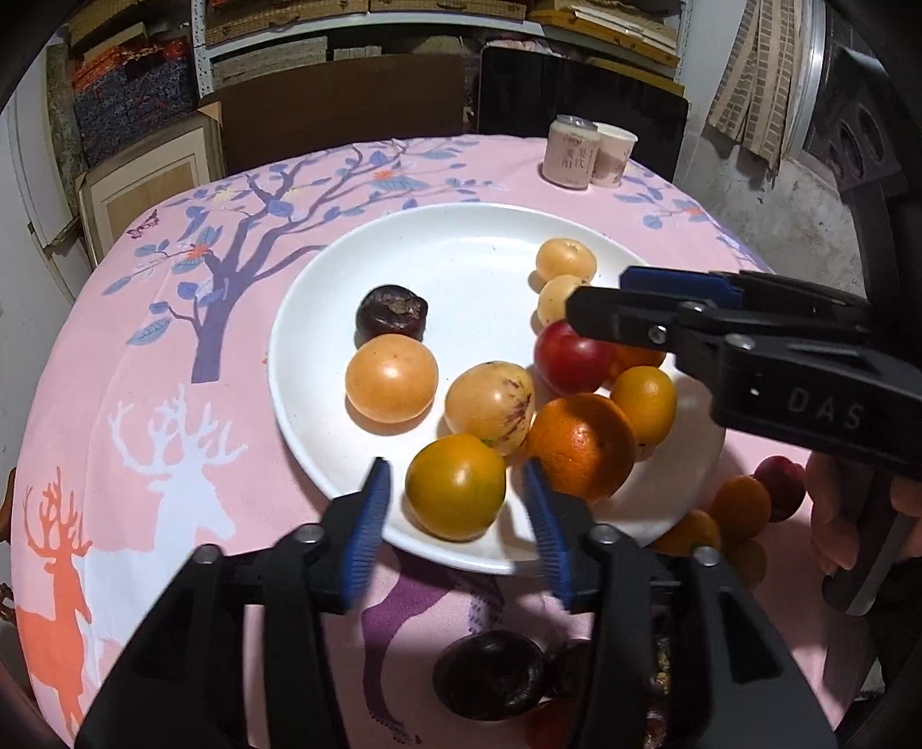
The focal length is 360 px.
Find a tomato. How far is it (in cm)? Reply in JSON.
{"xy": [574, 365], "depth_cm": 15.6}
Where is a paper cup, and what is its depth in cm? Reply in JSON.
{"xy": [616, 147], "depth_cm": 35.5}
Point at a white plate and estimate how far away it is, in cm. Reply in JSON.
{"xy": [465, 258], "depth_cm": 25.3}
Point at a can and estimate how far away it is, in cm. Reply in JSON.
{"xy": [571, 152], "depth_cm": 34.8}
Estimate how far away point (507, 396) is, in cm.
13.8
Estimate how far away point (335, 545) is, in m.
0.075
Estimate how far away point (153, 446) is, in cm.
14.8
